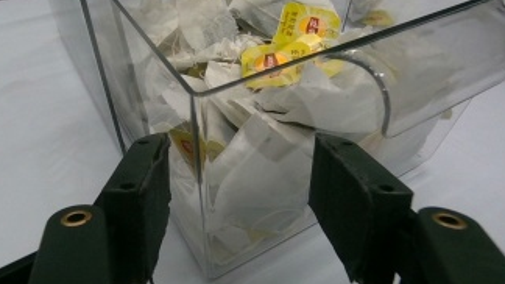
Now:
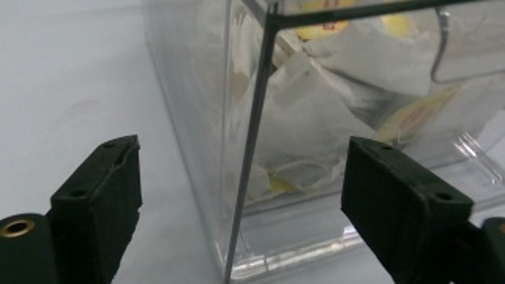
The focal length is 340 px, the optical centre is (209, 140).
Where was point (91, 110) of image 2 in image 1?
[20, 87]
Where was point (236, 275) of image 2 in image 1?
hidden
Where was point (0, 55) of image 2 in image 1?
out of view
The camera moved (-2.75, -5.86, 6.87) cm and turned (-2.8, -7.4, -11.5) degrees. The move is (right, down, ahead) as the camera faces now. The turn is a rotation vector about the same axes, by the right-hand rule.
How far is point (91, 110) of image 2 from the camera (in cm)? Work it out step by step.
Same point in image 1: (20, 87)
Lens distortion: small
Without the rotation = (20, 87) rotated by (2.8, 7.4, 11.5) degrees = (87, 43)
Shift in y = 43 - 110 = -67 px
Pixels from centre = 43 - 140 = -97 px
Depth = (focal length * move down - pixels from centre * move ahead) / shift = (340 * (-5.86) - (-97) * 6.87) / (-67) = (-1992.4 - (-666.39)) / (-67) = -1326.01 / (-67) = 19.8 cm
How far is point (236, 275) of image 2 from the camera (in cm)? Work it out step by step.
Same point in image 1: hidden, so can't triangulate
Estimated depth: about 13.6 cm
